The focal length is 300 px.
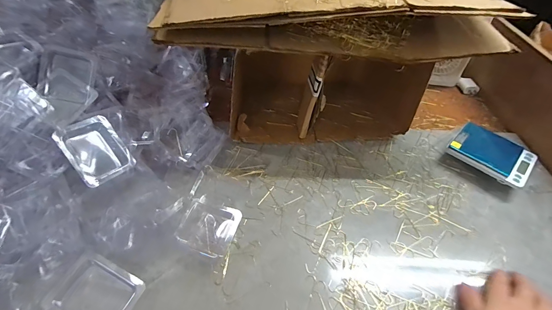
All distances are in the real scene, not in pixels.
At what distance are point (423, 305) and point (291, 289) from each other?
17.4 centimetres

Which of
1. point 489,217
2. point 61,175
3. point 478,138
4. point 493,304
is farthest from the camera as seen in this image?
point 478,138

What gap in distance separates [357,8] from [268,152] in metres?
0.294

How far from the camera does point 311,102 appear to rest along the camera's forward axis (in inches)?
21.78

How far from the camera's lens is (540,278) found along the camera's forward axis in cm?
44.3

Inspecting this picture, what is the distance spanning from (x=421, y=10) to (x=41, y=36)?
588mm

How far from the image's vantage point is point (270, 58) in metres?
0.686

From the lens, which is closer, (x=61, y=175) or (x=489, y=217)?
(x=61, y=175)

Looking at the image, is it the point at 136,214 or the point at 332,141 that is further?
the point at 332,141

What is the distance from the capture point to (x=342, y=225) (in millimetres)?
483

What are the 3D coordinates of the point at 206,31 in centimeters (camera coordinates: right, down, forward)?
(-10.2, -17.9, 41.9)

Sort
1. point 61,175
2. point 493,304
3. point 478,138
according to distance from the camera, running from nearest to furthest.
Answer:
point 493,304 < point 61,175 < point 478,138

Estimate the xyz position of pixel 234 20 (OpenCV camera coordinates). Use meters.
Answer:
(-0.058, -0.189, 0.409)

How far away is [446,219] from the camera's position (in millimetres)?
505

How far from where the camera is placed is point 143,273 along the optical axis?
41.3 centimetres

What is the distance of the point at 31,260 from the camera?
402 millimetres

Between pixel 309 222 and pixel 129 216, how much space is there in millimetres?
284

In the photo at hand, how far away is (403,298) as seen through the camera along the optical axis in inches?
16.26

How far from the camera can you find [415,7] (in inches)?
16.33

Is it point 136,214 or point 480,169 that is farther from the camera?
point 480,169

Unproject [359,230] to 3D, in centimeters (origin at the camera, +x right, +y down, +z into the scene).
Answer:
(13.0, 11.8, 48.0)

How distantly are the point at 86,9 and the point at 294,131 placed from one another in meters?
0.444

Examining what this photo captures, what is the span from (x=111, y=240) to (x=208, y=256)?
0.147 meters
